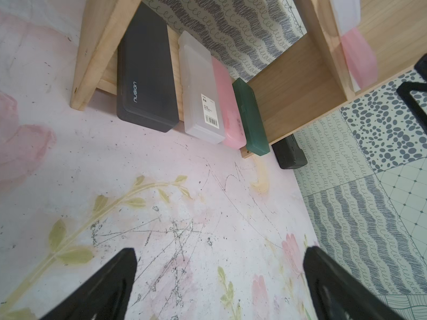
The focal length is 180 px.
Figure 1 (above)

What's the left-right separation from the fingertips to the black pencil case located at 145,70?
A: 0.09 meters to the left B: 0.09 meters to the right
A
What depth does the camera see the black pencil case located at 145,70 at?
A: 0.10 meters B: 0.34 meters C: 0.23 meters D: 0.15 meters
C
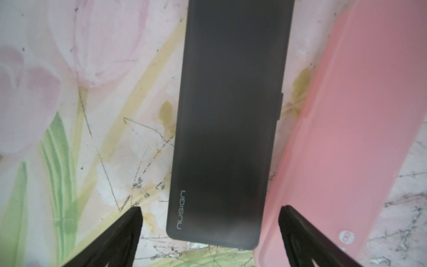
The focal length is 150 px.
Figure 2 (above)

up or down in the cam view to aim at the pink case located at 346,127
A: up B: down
A
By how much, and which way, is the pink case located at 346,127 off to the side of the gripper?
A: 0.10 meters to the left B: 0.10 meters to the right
B
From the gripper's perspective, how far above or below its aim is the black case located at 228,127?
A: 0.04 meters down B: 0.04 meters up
B
